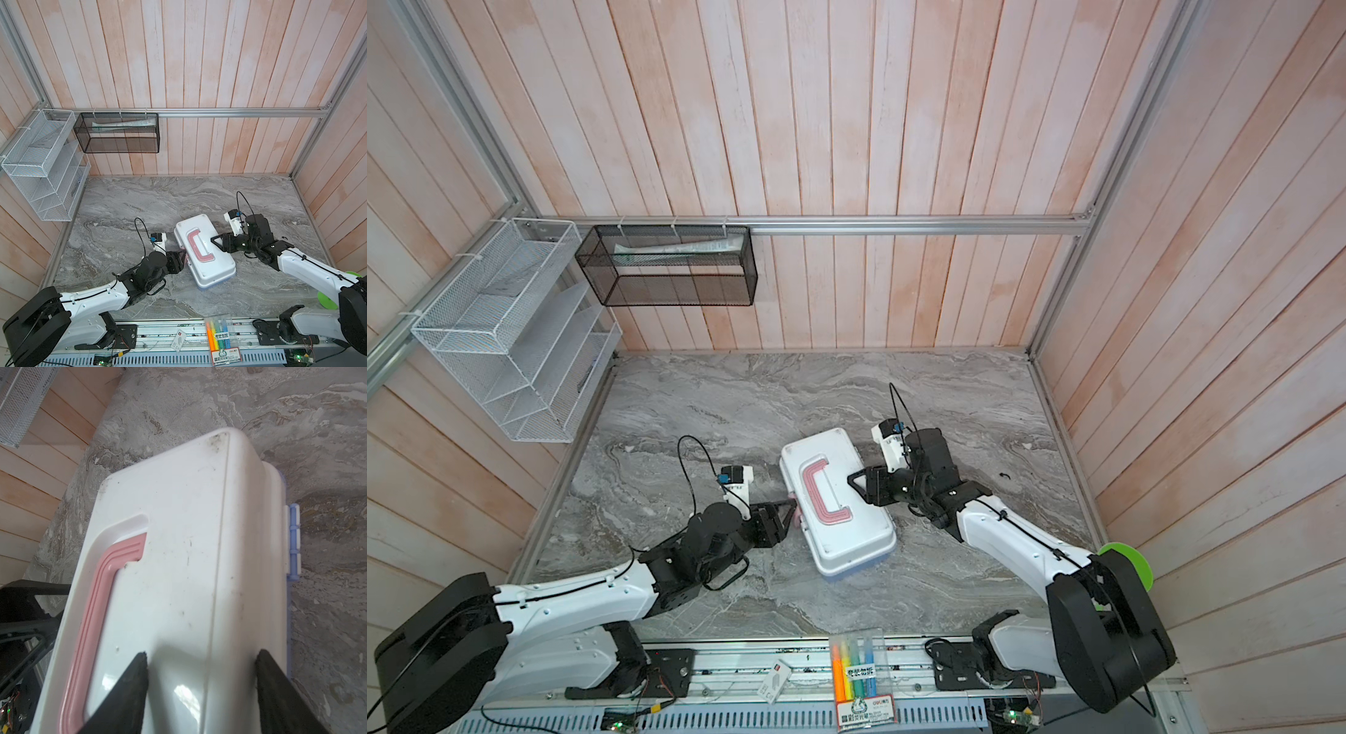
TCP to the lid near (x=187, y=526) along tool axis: 39 millimeters
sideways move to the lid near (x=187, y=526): left by 3 millimeters
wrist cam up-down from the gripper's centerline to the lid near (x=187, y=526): up by 48 millimeters
